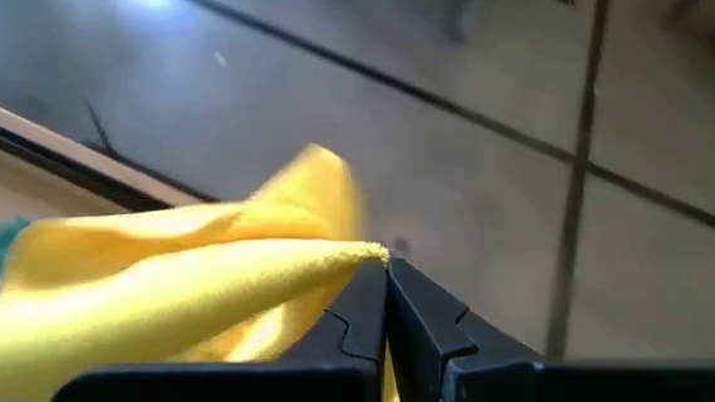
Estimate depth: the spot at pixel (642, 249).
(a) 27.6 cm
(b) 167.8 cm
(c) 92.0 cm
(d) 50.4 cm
(b) 167.8 cm
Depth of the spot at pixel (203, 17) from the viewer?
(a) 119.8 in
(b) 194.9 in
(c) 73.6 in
(c) 73.6 in
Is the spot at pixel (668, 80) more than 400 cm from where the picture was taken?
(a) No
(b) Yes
(a) No
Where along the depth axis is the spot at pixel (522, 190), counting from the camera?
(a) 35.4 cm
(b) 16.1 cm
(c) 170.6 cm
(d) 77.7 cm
(c) 170.6 cm
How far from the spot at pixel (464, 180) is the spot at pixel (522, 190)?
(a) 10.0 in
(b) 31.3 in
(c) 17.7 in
(a) 10.0 in
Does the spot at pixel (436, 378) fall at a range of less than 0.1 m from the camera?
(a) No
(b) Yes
(b) Yes
